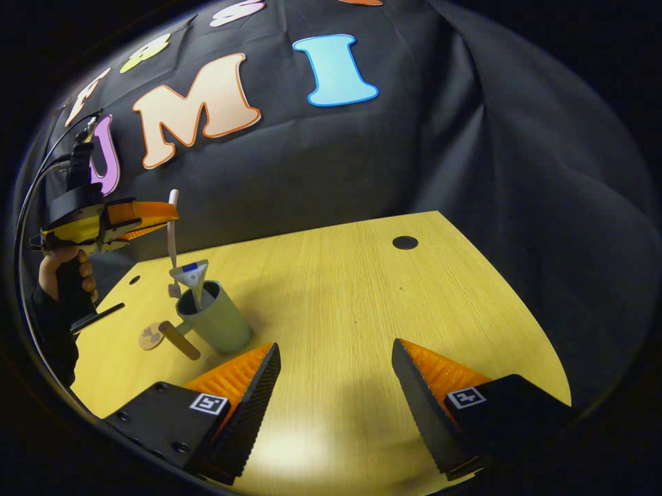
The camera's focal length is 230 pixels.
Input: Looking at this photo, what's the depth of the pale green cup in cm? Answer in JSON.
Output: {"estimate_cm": 23}
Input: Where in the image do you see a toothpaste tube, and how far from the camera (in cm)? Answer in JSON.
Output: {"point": [192, 274], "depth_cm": 22}
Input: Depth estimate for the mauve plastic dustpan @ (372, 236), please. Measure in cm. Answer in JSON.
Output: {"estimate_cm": null}
